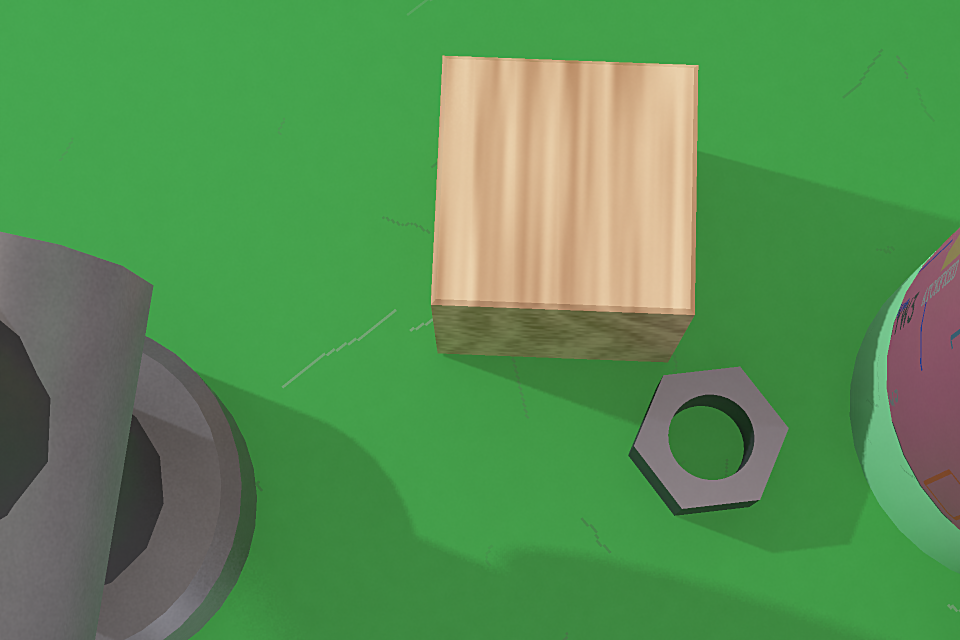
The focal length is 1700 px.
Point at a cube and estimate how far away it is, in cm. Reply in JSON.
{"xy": [565, 208], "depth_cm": 37.3}
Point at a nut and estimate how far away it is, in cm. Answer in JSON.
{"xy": [735, 404], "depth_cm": 40.7}
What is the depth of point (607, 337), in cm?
39.7
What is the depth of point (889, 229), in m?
0.432
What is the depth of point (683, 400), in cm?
40.5
